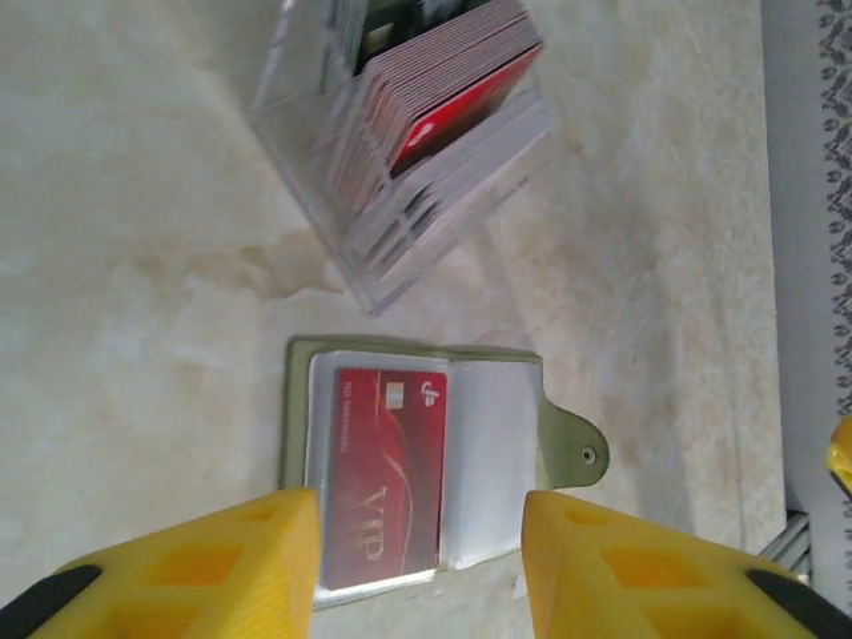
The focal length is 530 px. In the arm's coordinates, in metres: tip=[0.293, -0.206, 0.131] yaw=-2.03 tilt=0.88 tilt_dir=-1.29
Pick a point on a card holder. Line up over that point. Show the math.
Card holder: pixel (566, 450)
Where the gripper would land: (196, 444)
Gap right in the image: about 0.199 m
Gap up in the image: about -0.019 m
Image right, in the arm's axes = (cos(yaw), sin(yaw)) = (cos(-2.03), sin(-2.03)) = (-0.443, -0.896)
Image up, in the arm's axes = (-sin(yaw), cos(yaw)) = (0.896, -0.443)
Move = gap right * image right + gap up * image up = 0.199 * (-0.443, -0.896) + (-0.019) * (0.896, -0.443) = (-0.105, -0.170) m
Target = tip + move = (0.293, -0.206) + (-0.105, -0.170) = (0.188, -0.376) m
Distance to move = sqrt((-0.105)^2 + (-0.170)^2) = 0.200 m
Already lined up (within 0.02 m)? 0.200 >= 0.02, so no
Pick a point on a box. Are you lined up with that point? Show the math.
Box: pixel (413, 147)
Where the gripper would land: (196, 444)
Gap right in the image: about 0.045 m
Gap up in the image: about 0.099 m
Image right, in the arm's axes = (cos(yaw), sin(yaw)) = (cos(-2.03), sin(-2.03)) = (-0.443, -0.896)
Image up, in the arm's axes = (-sin(yaw), cos(yaw)) = (0.896, -0.443)
Move = gap right * image right + gap up * image up = 0.045 * (-0.443, -0.896) + 0.099 * (0.896, -0.443) = (0.069, -0.084) m
Target = tip + move = (0.293, -0.206) + (0.069, -0.084) = (0.362, -0.290) m
Distance to move = sqrt(0.069^2 + (-0.084)^2) = 0.109 m
Lined up (within 0.02 m)? 0.109 >= 0.02, so no
